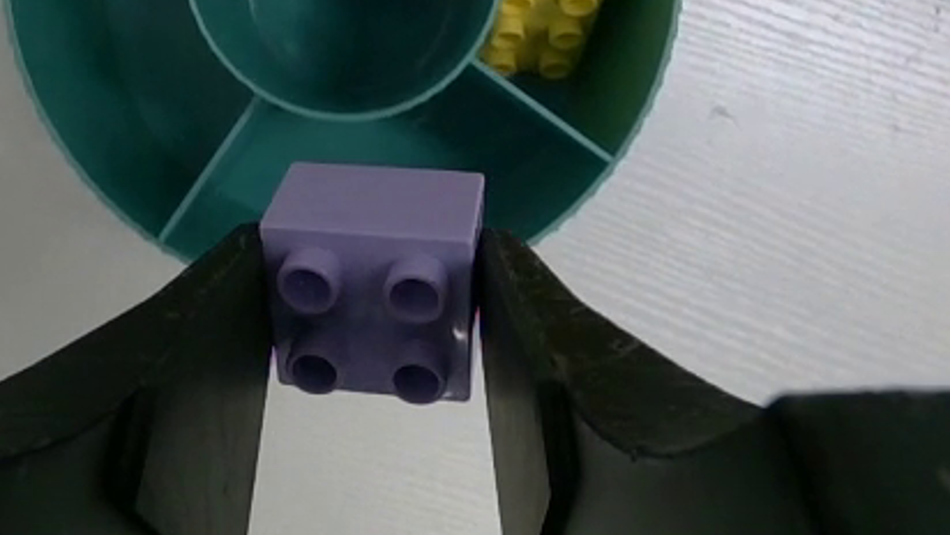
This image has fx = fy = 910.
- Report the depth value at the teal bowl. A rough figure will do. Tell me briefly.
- About 27 cm from the camera.
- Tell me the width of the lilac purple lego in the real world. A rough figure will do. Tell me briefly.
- 3 cm or so.
